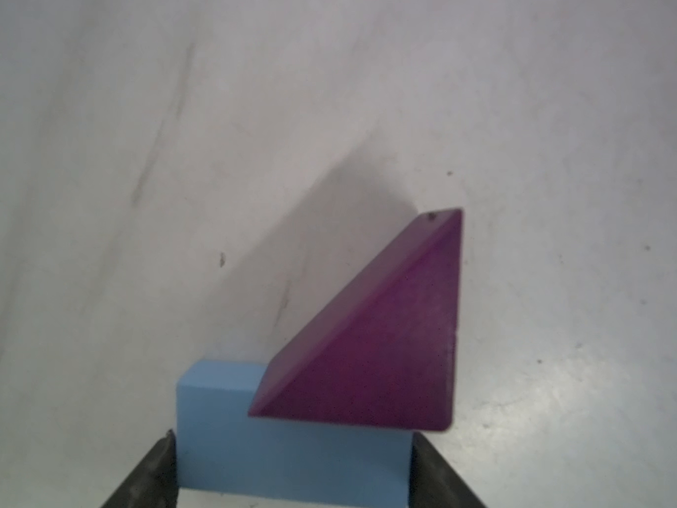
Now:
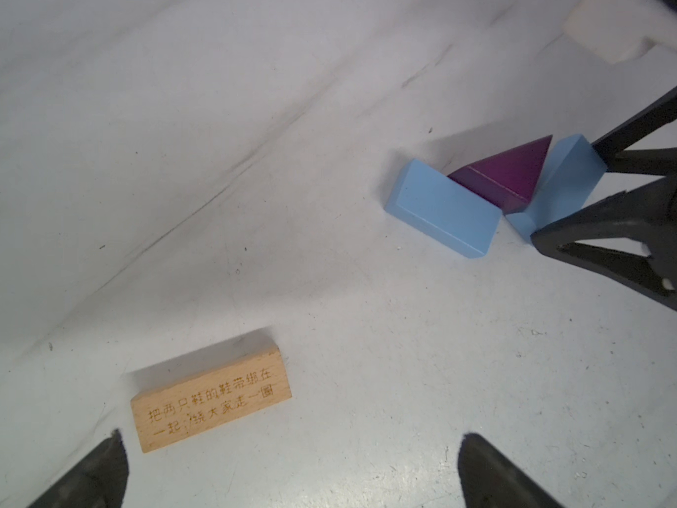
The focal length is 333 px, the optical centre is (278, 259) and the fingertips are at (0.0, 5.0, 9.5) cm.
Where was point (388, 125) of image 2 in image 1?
[143, 293]
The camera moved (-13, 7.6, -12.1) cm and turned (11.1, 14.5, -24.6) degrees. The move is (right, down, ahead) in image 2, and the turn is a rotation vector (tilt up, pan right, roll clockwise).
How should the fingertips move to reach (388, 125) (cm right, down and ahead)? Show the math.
In image 1: (143, 293)
Lens distortion: small
With the camera's turn undone = (143, 293) rotated by (-11.1, -14.5, 24.6) degrees = (11, 278)
Shift in x = 11 - 388 = -377 px
Pixels from centre = 11 - 278 = -267 px
Depth = (focal length × move right - pixels from centre × move ahead) / shift = (333 × (-13) - (-267) × (-12.1)) / (-377) = (-4329 - 3230.7) / (-377) = -7559.7 / (-377) = 20.1 cm
Right of the camera ≈ 6.7 cm
Down from the camera ≈ -7.6 cm
Offset = (right, down, depth) - fingertips = (6.7, -7.6, 20.1) - (0.0, 5.0, 9.5) = (6.7, -12.6, 10.6) cm
Would the fingertips close on that exact spot? no
